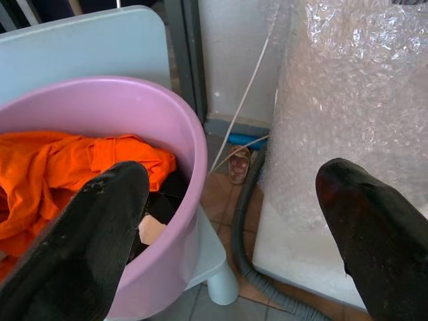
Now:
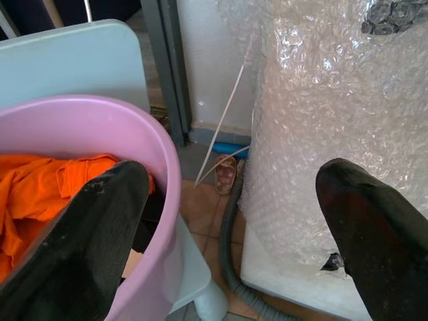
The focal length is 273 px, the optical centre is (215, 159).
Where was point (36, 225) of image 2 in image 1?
[68, 195]
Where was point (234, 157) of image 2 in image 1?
[248, 148]
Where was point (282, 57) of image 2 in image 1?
[313, 32]
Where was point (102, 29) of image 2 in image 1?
[131, 14]
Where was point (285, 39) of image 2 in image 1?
[316, 15]
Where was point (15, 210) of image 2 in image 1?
[51, 180]
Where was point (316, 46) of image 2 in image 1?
[346, 19]
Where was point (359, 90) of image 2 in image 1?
[386, 59]
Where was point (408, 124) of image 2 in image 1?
out of view
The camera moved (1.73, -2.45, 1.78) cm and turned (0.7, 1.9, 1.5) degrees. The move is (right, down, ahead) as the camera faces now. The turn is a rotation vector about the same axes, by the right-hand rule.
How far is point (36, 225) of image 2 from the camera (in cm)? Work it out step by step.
Match in image 1: (68, 195)
Lens distortion: small
Corrected for the turn = (68, 195) rotated by (-0.7, -1.9, -1.5) degrees = (57, 203)
Parallax in y = 203 - 225 = -22 px
Pixels from centre = 203 - 159 = 44 px
Depth = (focal length * move down - pixels from centre * move ahead) / parallax = (273 * (-2.45) - 44 * 1.78) / (-22) = (-668.85 - 78.32) / (-22) = -747.17 / (-22) = 34.0 cm
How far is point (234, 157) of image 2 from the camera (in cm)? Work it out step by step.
Match in image 1: (248, 148)
Lens distortion: small
Corrected for the turn = (248, 148) rotated by (-0.7, -1.9, -1.5) degrees = (239, 151)
Parallax in y = 151 - 157 = -6 px, too small to triangulate
Estimated depth ≈ 97.6 cm
